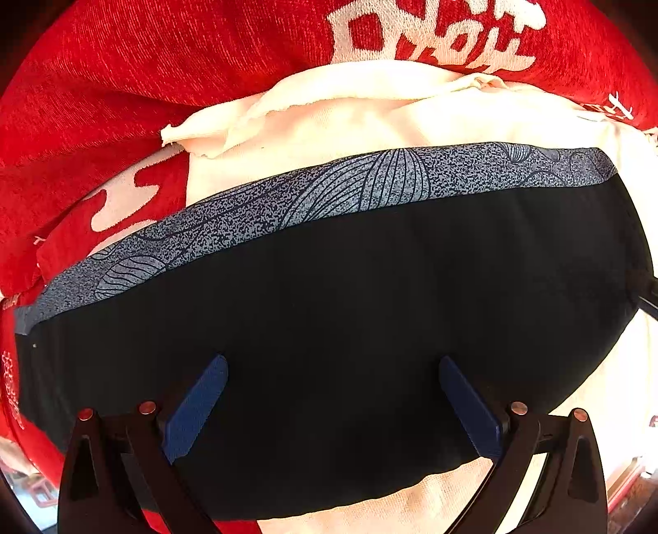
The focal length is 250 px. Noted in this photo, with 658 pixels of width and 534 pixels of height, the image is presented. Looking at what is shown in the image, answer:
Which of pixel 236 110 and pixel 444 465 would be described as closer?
pixel 444 465

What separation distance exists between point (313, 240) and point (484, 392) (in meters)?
0.106

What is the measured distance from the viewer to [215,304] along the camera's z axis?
0.128 m

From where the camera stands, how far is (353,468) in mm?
101

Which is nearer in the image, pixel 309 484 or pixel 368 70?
pixel 309 484

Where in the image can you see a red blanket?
(144, 62)

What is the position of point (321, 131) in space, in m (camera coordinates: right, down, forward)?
(-0.006, -0.106, 0.161)

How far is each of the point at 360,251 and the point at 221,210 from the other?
8.1cm

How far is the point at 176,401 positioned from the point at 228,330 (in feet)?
0.191

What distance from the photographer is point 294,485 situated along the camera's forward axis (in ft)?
0.327

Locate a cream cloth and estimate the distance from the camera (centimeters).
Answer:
(370,119), 16.3 centimeters

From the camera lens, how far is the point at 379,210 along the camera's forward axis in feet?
0.440

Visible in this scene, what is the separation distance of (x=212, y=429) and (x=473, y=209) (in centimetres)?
19.5

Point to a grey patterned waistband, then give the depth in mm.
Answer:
(313,201), 130 mm

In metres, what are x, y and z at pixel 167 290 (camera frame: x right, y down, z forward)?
(-0.099, 0.007, 0.133)

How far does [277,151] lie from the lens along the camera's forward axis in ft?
0.532

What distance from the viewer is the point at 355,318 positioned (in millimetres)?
120

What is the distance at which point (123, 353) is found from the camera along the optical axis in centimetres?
12.7

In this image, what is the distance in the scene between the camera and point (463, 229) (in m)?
0.127

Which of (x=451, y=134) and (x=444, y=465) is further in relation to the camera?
(x=451, y=134)
